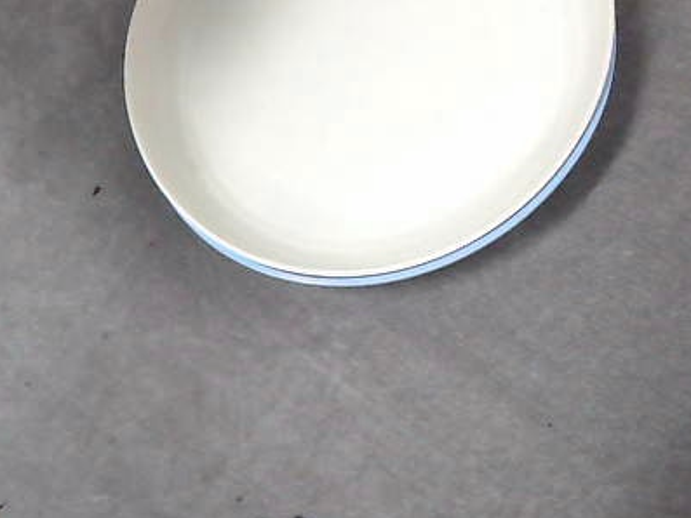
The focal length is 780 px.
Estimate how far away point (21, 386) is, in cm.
36.9
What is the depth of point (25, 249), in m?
0.387
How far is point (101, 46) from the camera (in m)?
0.406
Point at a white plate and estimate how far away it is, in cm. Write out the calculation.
Location: (355, 108)
Edges: (129, 112), (599, 112)
Apparent span = 599 − 129 = 470 px
Real span ≈ 19.5 cm
Distance = focal length × real span / apparent span = 780 × 19.5 / 470 = 32.4 cm
